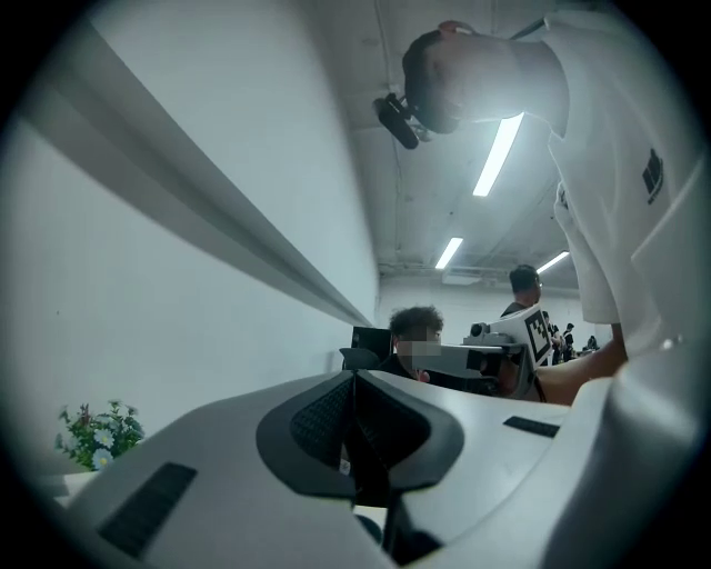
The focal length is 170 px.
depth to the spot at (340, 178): 128 centimetres
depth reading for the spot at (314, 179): 84 centimetres
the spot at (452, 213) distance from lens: 269 centimetres
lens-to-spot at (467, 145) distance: 150 centimetres
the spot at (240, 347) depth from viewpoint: 57 centimetres
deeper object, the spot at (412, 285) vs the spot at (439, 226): The spot at (412, 285)
